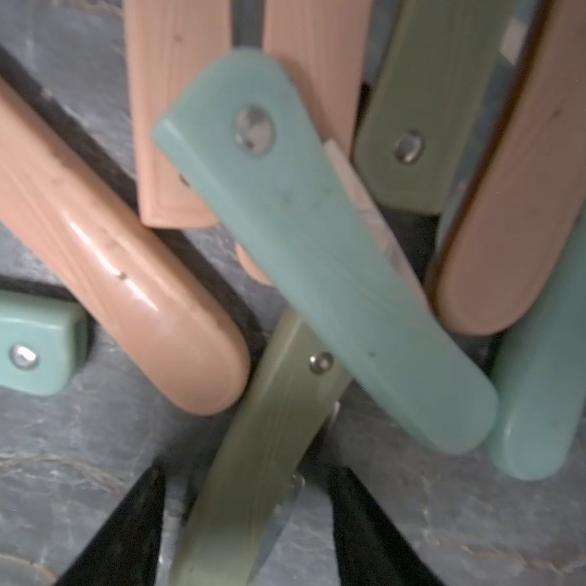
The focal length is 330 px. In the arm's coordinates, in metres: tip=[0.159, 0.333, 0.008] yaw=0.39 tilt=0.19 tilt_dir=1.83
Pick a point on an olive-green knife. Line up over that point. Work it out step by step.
Olive-green knife: pixel (259, 457)
Spot straight below the gripper: (255, 481)
Gap right in the picture ≈ 0.001 m
Gap up in the picture ≈ 0.017 m
Picture right, in the arm's axes = (cos(yaw), sin(yaw)) = (cos(0.39), sin(0.39)) = (0.925, 0.380)
Picture up, in the arm's axes = (-sin(yaw), cos(yaw)) = (-0.380, 0.925)
Move = gap right × picture right + gap up × picture up = 0.001 × (0.925, 0.380) + 0.017 × (-0.380, 0.925) = (-0.006, 0.016) m
New position = tip + move = (0.159, 0.333) + (-0.006, 0.016) = (0.153, 0.349) m
Distance to move = √((-0.006)² + 0.016²) = 0.017 m
Lined up before the move (within 0.02 m)? 0.017 < 0.02, so yes
